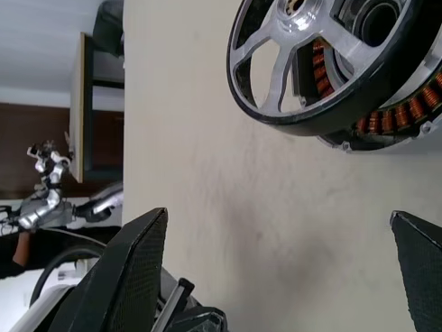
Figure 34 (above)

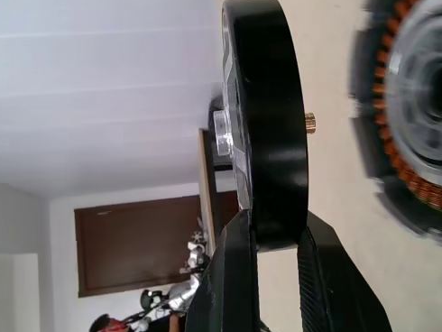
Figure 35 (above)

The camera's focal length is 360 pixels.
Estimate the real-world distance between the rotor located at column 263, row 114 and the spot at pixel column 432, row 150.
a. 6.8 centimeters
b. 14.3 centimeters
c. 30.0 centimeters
a.
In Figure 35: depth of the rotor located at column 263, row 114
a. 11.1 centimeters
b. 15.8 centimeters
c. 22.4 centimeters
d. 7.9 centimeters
d.
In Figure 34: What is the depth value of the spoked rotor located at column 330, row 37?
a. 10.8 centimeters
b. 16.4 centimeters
a.
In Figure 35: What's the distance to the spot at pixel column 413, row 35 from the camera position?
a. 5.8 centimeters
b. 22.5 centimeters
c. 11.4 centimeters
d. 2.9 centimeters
c.
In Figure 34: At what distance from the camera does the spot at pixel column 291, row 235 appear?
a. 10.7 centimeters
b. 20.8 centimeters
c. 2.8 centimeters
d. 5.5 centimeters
b.
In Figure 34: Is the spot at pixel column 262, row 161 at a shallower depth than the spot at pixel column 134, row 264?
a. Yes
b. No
b.
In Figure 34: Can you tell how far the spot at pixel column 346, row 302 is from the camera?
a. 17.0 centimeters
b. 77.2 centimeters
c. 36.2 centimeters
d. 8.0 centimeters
a.
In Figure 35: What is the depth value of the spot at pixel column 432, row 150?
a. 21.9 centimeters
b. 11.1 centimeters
b.
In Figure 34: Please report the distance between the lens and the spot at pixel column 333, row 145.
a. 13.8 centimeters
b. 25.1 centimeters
a.
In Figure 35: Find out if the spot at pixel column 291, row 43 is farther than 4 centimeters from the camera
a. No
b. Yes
b.
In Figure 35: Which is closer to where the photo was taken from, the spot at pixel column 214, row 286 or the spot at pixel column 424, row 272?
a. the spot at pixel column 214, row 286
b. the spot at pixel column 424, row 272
a.
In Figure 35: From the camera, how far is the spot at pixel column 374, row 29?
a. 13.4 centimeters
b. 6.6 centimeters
a.
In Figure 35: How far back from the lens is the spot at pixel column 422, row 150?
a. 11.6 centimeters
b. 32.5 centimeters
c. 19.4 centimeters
a.
